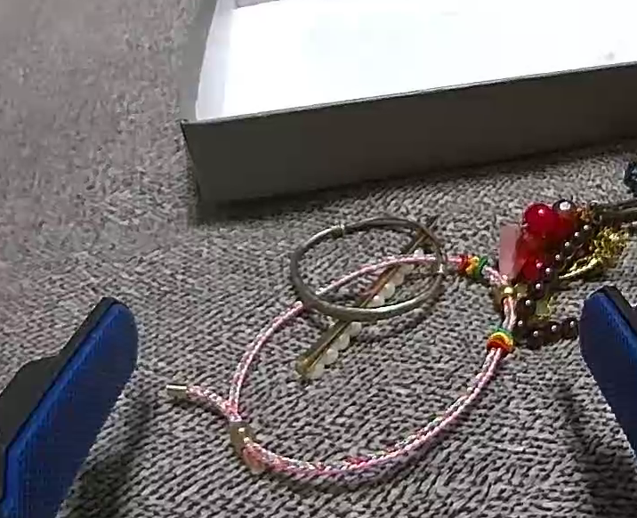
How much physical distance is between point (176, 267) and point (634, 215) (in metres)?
0.15

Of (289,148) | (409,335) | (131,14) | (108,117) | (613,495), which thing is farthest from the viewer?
(131,14)

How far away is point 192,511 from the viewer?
11.4 cm

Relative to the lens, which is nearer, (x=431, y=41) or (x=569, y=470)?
(x=569, y=470)

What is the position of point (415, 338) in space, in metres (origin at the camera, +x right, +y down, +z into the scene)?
(0.026, 0.022, 0.146)

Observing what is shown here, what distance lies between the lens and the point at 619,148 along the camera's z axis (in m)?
0.19

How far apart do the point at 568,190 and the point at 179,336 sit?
13.9 centimetres

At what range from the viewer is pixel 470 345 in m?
0.14

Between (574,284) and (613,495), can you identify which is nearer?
(613,495)

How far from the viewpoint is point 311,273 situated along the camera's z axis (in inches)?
6.62

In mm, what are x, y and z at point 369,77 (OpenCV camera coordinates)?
(23, -83, 243)

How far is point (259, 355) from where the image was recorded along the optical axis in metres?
0.15

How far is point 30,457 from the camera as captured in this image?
0.237 ft

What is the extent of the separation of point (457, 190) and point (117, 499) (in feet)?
0.47

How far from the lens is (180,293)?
0.17m

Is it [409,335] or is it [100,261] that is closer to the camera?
[409,335]

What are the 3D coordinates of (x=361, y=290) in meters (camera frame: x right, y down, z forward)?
(0.013, 0.009, 0.162)

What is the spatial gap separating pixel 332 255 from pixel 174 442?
3.00 inches

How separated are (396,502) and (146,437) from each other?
62mm

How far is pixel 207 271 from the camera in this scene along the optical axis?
175 millimetres

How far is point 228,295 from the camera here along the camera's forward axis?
0.17m

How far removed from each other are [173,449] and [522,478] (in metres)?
0.08

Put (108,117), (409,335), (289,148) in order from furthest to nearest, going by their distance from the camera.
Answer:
(108,117) → (289,148) → (409,335)
